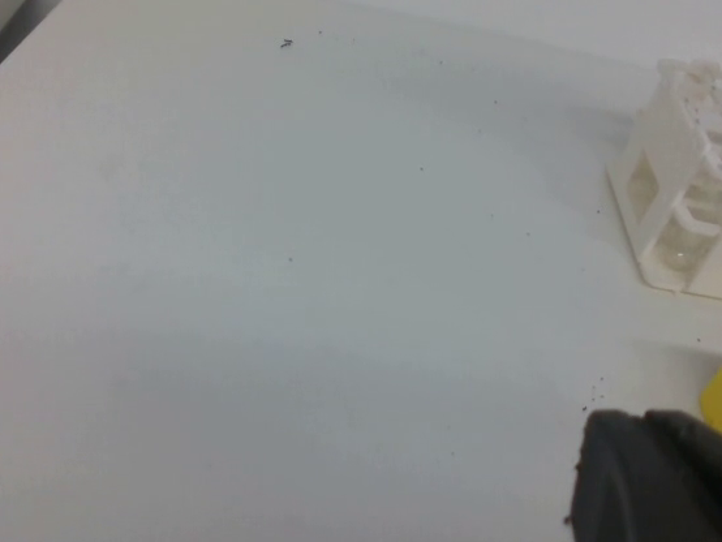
Tell me how far into the scene the spot at (666, 319) sits, measured from the camera.
roughly 374 millimetres
what is distance of the spot at (213, 525) to the camera
roughly 253 millimetres
Is the spot at (103, 348) located more distant from the camera compared to the spot at (718, 5)? (Y/N)
N
What's the camera depth reading for the spot at (674, 336)?
roughly 367 millimetres
The spot at (459, 164) — depth?
roughly 459 millimetres
In this picture, how far from the camera is the spot at (64, 379)?
roughly 297 millimetres
Work out how far the spot at (666, 319) is from the spot at (674, 336).
roughly 10 millimetres
Between the spot at (718, 5) and the spot at (459, 164), what's the distance?
roughly 287 millimetres
